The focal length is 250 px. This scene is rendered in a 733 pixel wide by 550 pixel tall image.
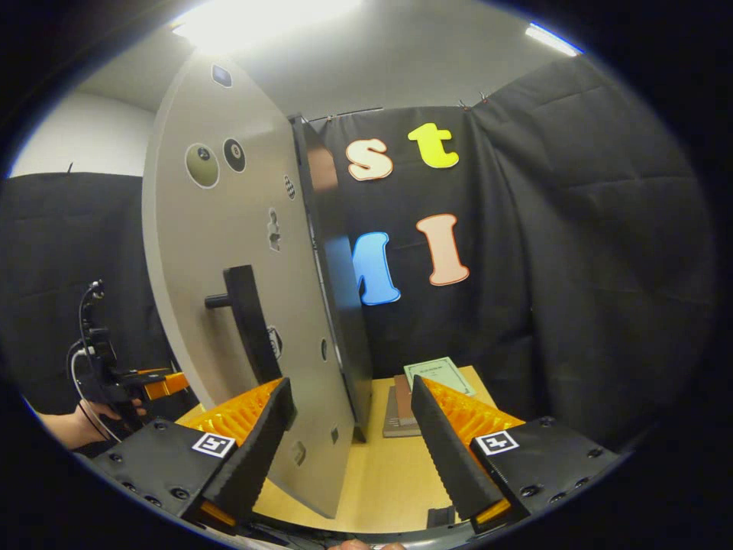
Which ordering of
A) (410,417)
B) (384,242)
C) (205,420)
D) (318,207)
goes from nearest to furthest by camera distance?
1. (205,420)
2. (318,207)
3. (410,417)
4. (384,242)

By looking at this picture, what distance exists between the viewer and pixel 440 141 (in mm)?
931

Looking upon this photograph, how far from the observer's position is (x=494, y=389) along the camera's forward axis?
89.2cm

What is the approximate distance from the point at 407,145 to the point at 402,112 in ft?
0.807

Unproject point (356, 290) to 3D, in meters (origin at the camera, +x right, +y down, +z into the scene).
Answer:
(-0.030, 0.052, 0.704)

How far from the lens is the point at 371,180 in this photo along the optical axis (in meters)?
0.942

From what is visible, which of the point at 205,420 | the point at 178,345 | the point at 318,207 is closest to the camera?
the point at 205,420

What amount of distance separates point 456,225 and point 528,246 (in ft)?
1.023

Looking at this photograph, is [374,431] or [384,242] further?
[384,242]

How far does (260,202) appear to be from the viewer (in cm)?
24.3

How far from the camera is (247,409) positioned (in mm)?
91

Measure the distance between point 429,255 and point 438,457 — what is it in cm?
91.0

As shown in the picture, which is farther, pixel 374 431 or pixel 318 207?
pixel 374 431

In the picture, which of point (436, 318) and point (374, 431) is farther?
point (436, 318)

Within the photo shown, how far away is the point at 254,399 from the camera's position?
0.102 meters

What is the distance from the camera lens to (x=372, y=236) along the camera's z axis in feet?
3.033

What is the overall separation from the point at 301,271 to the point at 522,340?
969mm

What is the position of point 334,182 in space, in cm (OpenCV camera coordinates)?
(-8.9, -30.6, 66.2)

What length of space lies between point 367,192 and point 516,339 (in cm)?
93.8

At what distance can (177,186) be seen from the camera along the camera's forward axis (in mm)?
111

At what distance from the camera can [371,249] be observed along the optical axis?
3.032ft

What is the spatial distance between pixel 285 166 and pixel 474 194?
855 mm

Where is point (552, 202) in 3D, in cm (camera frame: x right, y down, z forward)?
(64.5, -28.4, 62.3)
